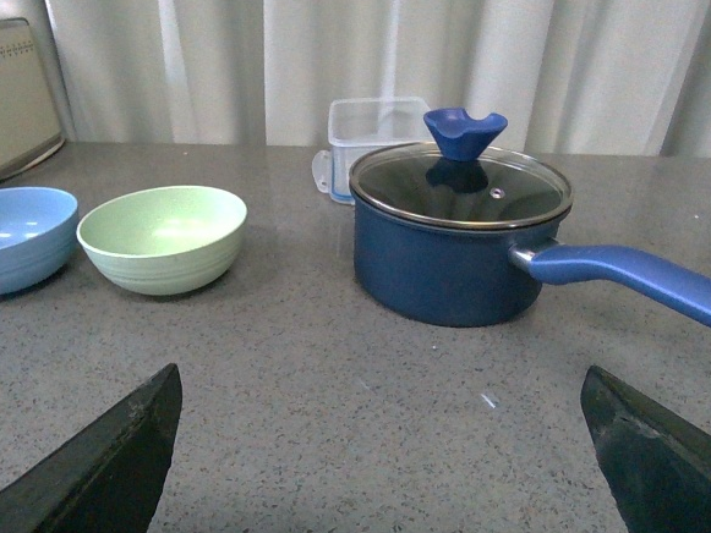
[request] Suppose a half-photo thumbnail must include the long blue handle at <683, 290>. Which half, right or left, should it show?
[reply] Right.
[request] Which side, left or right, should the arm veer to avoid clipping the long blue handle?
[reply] Left.
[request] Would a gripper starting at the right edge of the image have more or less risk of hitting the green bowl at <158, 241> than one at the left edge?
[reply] Less.
